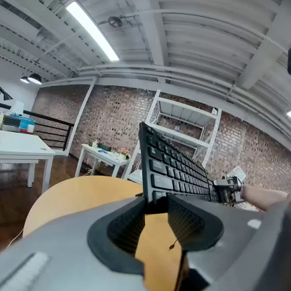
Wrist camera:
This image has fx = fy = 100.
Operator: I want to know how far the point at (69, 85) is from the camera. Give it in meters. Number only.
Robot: 3.17
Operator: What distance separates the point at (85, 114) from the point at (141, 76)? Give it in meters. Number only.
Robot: 2.04
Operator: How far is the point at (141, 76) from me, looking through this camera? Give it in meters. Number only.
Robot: 2.47
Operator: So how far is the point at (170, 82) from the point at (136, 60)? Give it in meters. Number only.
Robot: 1.04
